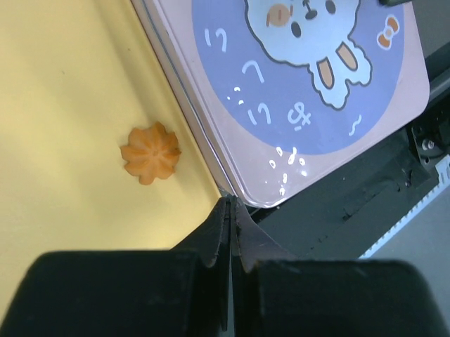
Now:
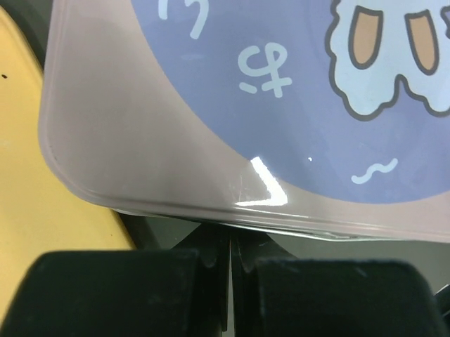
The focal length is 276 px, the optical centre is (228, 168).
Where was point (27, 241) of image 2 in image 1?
[59, 23]
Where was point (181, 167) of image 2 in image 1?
out of view
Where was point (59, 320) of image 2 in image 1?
on the gripper
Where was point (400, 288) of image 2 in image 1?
on the gripper
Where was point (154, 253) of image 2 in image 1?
on the gripper
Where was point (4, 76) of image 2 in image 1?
out of view
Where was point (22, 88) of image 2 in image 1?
out of view
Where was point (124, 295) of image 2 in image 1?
on the gripper
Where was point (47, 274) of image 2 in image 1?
on the gripper
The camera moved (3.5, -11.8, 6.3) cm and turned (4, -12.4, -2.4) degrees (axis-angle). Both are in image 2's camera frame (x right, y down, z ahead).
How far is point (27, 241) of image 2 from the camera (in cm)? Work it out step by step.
Match in image 1: (59, 23)
Lens distortion: small
Without the rotation = (59, 23) rotated by (-4, 12.4, 2.4) degrees = (141, 54)
Parallax in y = 54 - 241 = -187 px
Pixels from centre = 54 - 168 = -114 px
Depth = (focal length * move down - pixels from centre * move ahead) / parallax = (276 * (-11.8) - (-114) * 6.3) / (-187) = (-3256.8 - (-718.2)) / (-187) = -2538.6 / (-187) = 13.6 cm
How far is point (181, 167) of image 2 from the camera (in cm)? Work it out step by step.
Match in image 1: out of view, so can't triangulate
Depth by eye ~ 9.0 cm
